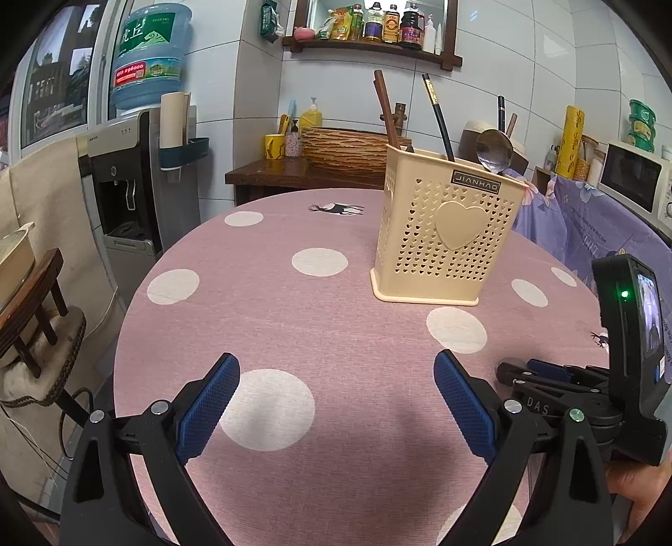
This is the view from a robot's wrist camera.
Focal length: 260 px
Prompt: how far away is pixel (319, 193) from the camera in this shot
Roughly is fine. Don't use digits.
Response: Twenty-three inches

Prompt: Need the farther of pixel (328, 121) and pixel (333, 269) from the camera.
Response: Pixel (328, 121)

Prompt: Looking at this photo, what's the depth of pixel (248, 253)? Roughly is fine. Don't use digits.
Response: Thirteen inches

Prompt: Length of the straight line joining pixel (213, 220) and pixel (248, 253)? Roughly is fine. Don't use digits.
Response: Six inches

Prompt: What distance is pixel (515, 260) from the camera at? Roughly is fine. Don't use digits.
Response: Sixteen inches

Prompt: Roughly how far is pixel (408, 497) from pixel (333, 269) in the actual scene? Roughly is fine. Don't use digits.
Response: Ten inches

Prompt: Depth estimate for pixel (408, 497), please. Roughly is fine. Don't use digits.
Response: Five inches

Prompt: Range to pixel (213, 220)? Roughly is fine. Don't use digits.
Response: Sixteen inches

